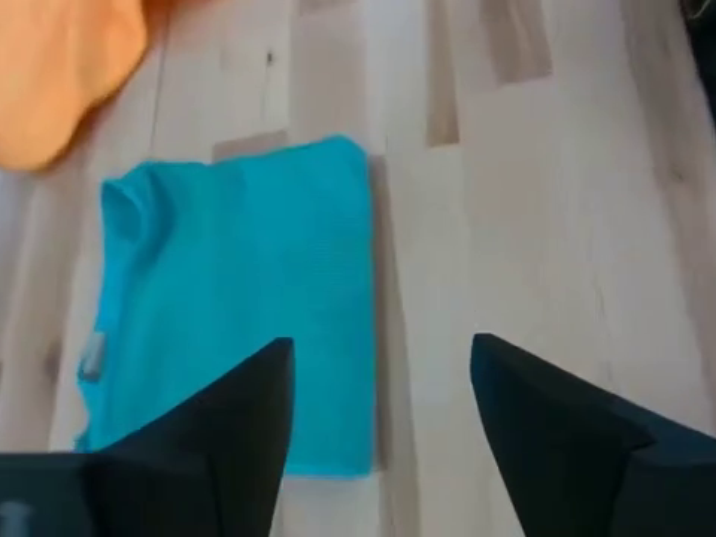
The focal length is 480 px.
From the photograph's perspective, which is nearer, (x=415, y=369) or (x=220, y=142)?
(x=415, y=369)

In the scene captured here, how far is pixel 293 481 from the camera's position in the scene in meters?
0.201

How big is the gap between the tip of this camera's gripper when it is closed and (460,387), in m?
0.097

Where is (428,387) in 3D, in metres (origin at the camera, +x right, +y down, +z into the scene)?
(0.029, 0.048, 0.198)

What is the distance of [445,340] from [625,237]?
8.2 cm

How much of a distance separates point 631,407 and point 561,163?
6.35 inches

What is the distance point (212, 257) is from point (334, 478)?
0.113 metres

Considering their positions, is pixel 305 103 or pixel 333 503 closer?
pixel 333 503

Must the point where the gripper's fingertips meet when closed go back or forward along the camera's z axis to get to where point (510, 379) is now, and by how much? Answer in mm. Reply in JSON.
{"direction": "back", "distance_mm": 24}

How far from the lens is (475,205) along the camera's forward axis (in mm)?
216

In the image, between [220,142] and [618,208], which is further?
[220,142]

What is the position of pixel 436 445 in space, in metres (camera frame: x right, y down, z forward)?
(0.031, 0.070, 0.191)

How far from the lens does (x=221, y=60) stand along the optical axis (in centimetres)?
28.1

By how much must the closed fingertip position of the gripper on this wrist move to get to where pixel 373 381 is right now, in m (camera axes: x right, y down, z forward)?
(0.001, 0.026, 0.089)

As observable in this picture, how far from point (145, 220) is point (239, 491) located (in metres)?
0.192

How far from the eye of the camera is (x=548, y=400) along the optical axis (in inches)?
2.92

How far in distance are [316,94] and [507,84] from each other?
9.6cm

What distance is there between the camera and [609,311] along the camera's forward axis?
19.0 cm

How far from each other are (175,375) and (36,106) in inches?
8.65

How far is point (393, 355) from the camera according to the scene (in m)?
0.206

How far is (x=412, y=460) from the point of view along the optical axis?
19.2 cm

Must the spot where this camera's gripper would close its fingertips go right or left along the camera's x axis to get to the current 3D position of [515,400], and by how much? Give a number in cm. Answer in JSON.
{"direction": "right", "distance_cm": 2.2}

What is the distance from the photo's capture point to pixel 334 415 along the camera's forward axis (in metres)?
0.196

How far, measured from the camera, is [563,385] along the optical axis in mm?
78

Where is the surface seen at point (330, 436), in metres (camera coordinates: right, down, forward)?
(-0.011, 0.068, 0.194)
